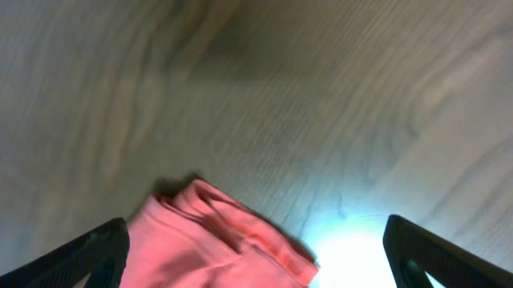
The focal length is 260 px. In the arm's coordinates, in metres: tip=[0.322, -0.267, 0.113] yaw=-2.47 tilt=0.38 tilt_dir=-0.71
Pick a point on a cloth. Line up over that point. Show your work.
Cloth: at (203, 245)
Spot straight below the gripper: (265, 176)
Error right in the picture ≈ -0.055 m
Error up in the picture ≈ -0.062 m
Picture right, in the arm's axes = (cos(yaw), sin(yaw)) = (cos(-2.47), sin(-2.47)) = (-0.783, -0.622)
Picture up, in the arm's axes = (-sin(yaw), cos(yaw)) = (0.622, -0.783)
Move = error right × picture right + error up × picture up = -0.055 × (-0.783, -0.622) + (-0.062) × (0.622, -0.783) = (0.005, 0.083) m
Target = tip + move = (0.322, -0.267) + (0.005, 0.083) = (0.327, -0.184) m
Distance to move = √(0.005² + 0.083²) = 0.083 m
Lined up before the move (within 0.02 m)? 0.083 ≥ 0.02, so no
